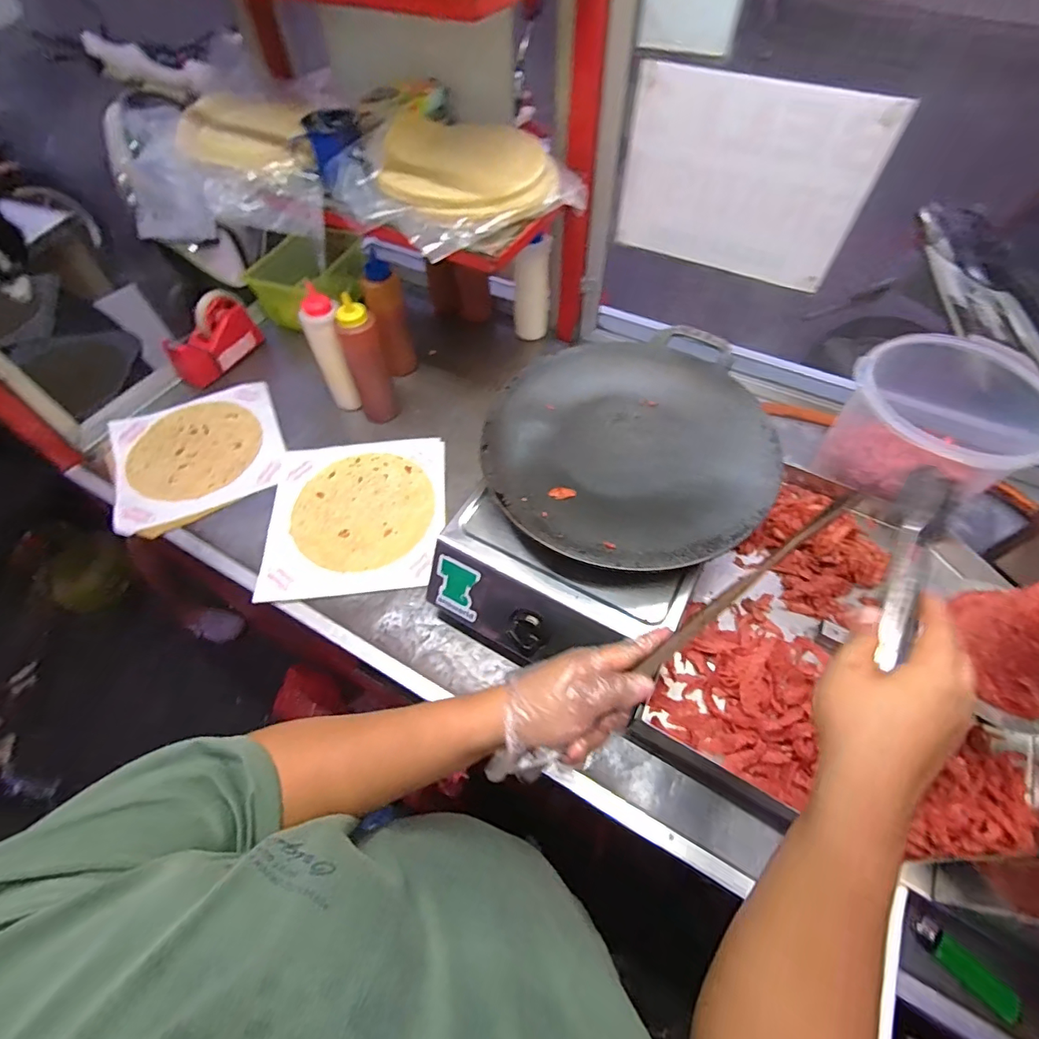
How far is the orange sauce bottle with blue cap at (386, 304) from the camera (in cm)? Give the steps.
Edges: (373, 248), (401, 377)
Physical span ~ 21.7 cm
Apparent span = sqrt((401 - 373)**2 + (377 - 248)**2) = 132 px
Focal length ~ 480 px
Distance = focal length * physical span / apparent span = 480 * 21.7 / 132 = 78.9 cm
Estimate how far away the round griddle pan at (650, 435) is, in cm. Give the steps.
Edges: (480, 449), (781, 449)
Physical span ~ 35.2 cm
Apparent span = 781 - 480 = 301 px
Distance = focal length * physical span / apparent span = 480 * 35.2 / 301 = 56.1 cm
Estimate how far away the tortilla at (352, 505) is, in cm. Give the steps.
Edges: (290, 513), (434, 513)
Physical span ~ 21.2 cm
Apparent span = 434 - 290 = 144 px
Distance = focal length * physical span / apparent span = 480 * 21.2 / 144 = 70.7 cm
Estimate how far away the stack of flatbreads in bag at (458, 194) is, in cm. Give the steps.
Edges: (335, 167), (585, 207)
Physical span ~ 32.4 cm
Apparent span = sqrt((585 - 335)**2 + (207 - 167)**2) = 253 px
Distance = focal length * physical span / apparent span = 480 * 32.4 / 253 = 61.5 cm
